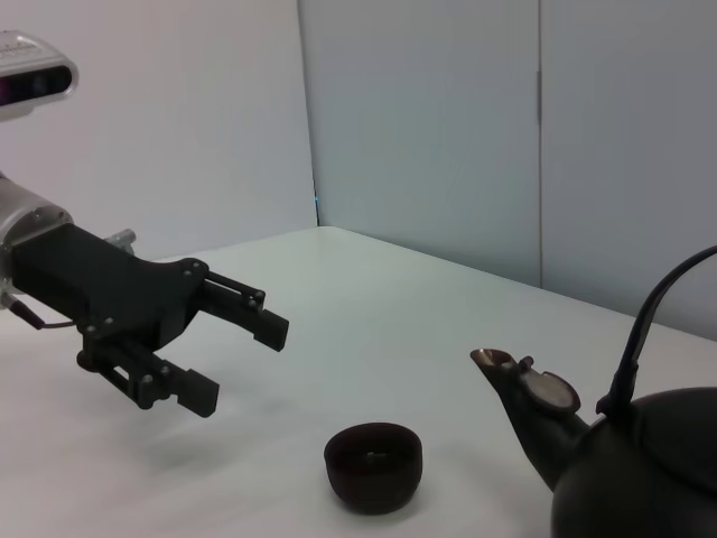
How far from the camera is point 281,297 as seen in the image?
679mm

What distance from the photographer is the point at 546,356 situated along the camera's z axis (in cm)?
50.8

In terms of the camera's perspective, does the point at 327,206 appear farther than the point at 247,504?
Yes

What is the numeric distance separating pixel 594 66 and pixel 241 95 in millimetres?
455

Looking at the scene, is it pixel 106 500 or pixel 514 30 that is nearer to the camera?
pixel 106 500

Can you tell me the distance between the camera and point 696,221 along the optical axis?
53.2cm

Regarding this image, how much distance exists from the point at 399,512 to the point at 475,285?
36.4 centimetres

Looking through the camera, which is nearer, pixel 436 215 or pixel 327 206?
pixel 436 215

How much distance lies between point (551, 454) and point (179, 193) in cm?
66.5

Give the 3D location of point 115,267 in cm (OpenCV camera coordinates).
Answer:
(-14.0, -0.2, 38.2)

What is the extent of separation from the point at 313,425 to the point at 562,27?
39.7 cm

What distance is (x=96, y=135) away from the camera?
0.77m

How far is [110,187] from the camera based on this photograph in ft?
2.61

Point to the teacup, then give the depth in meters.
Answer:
(375, 462), 0.371 meters

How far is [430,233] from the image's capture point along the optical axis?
0.79m

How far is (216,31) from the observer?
82.1 centimetres

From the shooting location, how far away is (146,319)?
36.1cm

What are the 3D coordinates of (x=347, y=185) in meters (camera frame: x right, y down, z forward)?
(-0.024, -0.114, 0.902)
